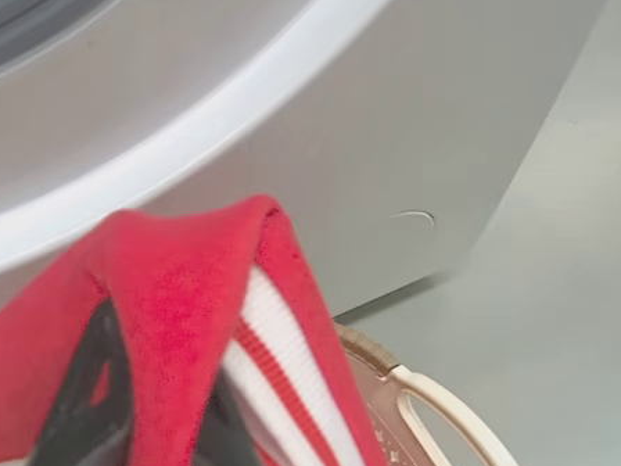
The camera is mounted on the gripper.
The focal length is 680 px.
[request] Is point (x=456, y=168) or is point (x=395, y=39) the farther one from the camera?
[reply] point (x=456, y=168)
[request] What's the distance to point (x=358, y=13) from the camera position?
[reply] approx. 25.3cm
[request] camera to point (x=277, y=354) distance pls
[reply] approx. 8.6cm
